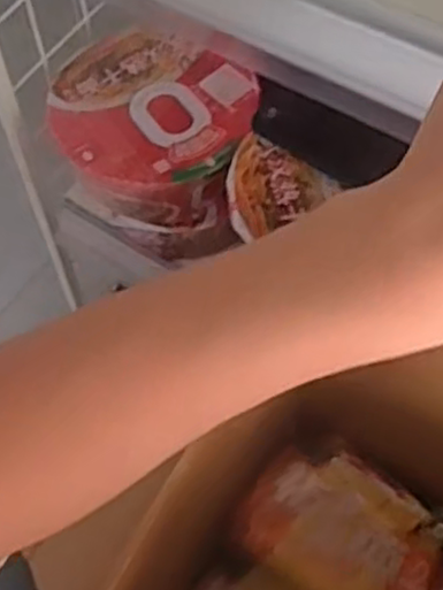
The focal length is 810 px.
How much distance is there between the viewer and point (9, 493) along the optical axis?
27.2 centimetres

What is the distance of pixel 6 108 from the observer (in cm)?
62.5

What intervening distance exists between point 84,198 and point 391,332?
545 millimetres

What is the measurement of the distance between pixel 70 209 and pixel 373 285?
554 mm

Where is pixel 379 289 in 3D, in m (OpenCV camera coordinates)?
(0.044, -0.002, 0.227)

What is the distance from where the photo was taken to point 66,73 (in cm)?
62.8

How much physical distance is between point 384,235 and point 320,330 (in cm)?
3.3

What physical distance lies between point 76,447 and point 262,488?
1.382 feet

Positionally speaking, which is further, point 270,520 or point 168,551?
point 270,520

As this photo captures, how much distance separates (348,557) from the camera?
641mm

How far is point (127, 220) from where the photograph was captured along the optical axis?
65.5cm

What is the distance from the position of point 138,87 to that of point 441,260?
454 millimetres

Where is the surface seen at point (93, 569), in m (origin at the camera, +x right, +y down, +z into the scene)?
(-0.064, 0.136, 0.416)

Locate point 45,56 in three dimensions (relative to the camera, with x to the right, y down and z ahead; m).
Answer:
(-0.142, -0.193, 0.632)

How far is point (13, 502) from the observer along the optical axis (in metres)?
0.272

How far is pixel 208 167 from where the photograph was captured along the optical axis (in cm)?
58.2

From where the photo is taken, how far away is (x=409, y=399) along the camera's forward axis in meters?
0.507

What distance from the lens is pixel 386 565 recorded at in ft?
2.126

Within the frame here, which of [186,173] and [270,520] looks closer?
[186,173]

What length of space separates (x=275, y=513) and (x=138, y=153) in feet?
0.996
